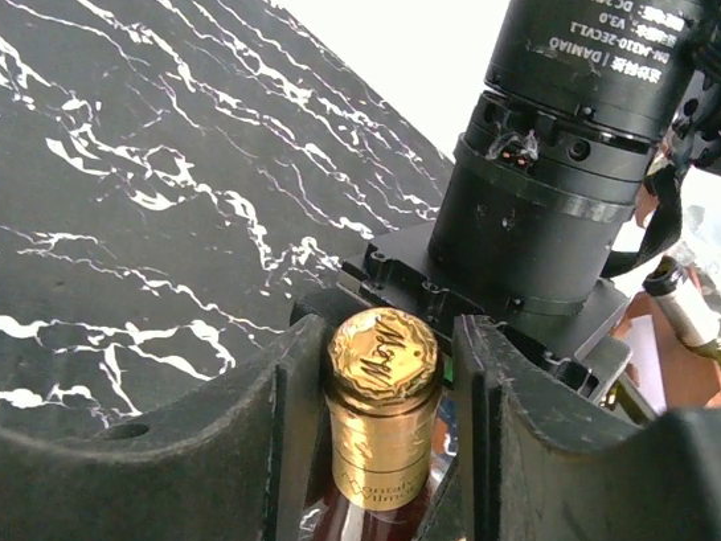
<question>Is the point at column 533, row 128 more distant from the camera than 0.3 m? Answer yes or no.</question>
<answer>no</answer>
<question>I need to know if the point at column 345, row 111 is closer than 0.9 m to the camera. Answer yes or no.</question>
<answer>yes</answer>
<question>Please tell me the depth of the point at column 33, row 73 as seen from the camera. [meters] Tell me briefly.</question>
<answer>Looks like 0.339 m.</answer>
